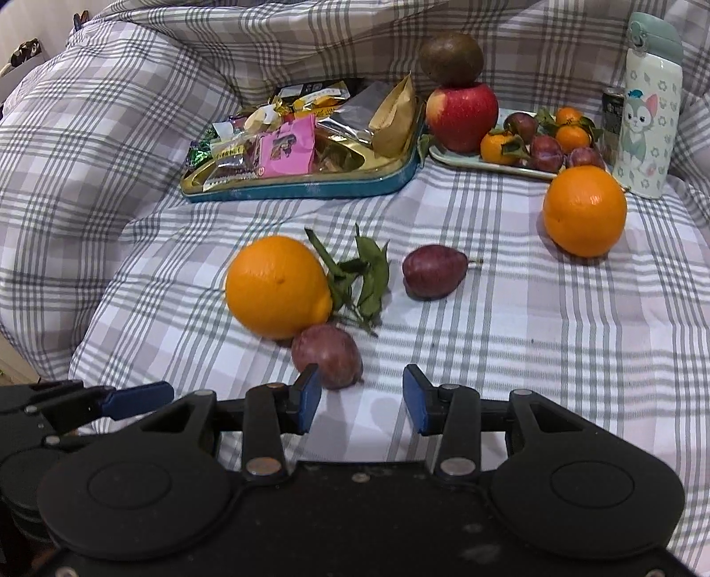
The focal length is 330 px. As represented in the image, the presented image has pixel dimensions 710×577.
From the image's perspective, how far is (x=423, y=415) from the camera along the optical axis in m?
0.098

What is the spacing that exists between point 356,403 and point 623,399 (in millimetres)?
175

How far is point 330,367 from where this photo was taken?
0.189 metres

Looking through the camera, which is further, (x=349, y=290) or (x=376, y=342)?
(x=349, y=290)

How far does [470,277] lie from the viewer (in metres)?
0.233

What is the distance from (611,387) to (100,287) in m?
0.554

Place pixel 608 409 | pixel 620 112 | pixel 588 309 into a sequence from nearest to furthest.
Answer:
pixel 608 409
pixel 588 309
pixel 620 112

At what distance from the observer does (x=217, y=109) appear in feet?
1.412

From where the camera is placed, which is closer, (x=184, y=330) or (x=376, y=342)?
(x=376, y=342)

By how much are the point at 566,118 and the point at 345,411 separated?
0.373 meters

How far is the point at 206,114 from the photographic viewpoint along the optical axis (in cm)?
41.7

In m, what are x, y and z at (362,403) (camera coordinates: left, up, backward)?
(0.000, -0.069, -0.198)

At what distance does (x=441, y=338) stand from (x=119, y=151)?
438 millimetres

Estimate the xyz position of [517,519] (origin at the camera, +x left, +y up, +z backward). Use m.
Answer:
(-0.025, -0.037, -0.039)

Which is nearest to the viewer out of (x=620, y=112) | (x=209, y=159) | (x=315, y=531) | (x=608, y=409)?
(x=315, y=531)

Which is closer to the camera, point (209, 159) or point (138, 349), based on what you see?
point (138, 349)

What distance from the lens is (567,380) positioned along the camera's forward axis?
173 mm

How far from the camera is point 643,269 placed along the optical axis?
0.649 feet

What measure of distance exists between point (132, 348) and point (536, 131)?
48.0 cm

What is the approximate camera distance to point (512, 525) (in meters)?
0.039

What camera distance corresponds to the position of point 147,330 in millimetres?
273

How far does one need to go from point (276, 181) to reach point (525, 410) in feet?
1.007

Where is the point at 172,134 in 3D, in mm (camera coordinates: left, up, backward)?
(274, 226, -380)
